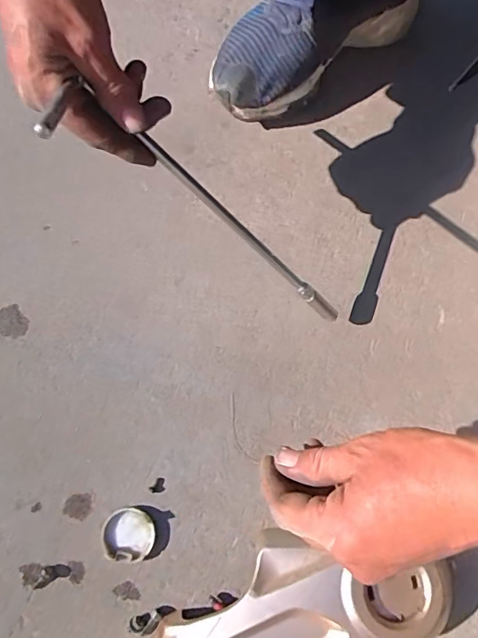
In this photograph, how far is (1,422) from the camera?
1.540 feet

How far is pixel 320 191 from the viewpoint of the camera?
537 mm

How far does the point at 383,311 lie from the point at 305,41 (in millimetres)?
278

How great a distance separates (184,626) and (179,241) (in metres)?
0.35

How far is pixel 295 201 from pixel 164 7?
282 mm

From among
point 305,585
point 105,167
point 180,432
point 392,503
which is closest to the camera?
point 392,503

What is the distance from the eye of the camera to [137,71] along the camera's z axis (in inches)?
13.47

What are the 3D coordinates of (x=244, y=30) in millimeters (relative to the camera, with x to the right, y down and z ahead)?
(6, -295, 513)

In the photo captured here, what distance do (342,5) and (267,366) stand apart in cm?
34.1

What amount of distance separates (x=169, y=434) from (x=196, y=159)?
0.29 meters

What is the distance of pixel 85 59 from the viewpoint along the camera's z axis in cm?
30.3

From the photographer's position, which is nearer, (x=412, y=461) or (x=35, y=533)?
(x=412, y=461)

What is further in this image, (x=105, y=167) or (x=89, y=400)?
(x=105, y=167)

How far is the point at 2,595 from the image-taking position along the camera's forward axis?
17.25 inches

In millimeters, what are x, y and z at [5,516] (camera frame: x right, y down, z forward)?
(-212, 178, 453)

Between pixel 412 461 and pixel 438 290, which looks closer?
pixel 412 461

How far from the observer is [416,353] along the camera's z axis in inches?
19.64

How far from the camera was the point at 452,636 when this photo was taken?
0.45 m

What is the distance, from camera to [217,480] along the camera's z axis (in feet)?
1.54

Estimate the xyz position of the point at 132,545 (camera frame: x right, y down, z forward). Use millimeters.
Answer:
(-95, 203, 449)

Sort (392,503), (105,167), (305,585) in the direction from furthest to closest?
(105,167)
(305,585)
(392,503)

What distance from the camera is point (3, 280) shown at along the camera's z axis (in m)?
0.50

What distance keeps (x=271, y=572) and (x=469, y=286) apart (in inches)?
13.32
